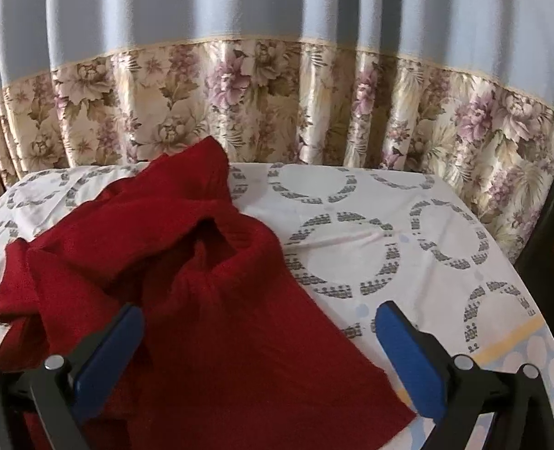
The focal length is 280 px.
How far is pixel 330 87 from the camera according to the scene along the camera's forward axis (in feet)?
1.780

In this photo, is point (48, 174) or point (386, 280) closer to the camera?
point (386, 280)

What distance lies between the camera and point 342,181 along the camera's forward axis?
502 millimetres

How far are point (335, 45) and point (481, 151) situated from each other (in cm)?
40.2

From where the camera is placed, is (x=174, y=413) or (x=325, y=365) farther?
(x=325, y=365)

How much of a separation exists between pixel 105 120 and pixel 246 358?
2.475ft

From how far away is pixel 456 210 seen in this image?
1.459ft

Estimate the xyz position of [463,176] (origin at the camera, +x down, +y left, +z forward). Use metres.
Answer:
(-0.107, -0.429, 0.537)

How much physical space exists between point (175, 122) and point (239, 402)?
650 mm

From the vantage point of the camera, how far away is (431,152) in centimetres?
64.1

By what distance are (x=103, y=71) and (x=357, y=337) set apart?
2.693 feet

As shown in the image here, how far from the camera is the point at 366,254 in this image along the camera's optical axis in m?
0.353

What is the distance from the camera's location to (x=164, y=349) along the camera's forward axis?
0.213m

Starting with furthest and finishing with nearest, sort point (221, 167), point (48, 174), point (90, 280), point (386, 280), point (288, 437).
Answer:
point (48, 174), point (221, 167), point (386, 280), point (90, 280), point (288, 437)

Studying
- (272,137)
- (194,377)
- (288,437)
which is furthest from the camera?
(272,137)

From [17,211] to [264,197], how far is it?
49.3 centimetres

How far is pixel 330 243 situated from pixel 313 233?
0.092 feet

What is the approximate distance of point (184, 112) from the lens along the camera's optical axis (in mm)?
647

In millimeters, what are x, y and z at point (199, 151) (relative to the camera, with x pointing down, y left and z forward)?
(-115, 120, 417)

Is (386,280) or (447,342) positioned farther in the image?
(386,280)

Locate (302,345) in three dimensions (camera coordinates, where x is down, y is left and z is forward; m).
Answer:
(0.107, -0.024, 0.234)

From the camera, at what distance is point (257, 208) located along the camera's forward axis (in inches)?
16.70

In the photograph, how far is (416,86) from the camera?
0.522 meters
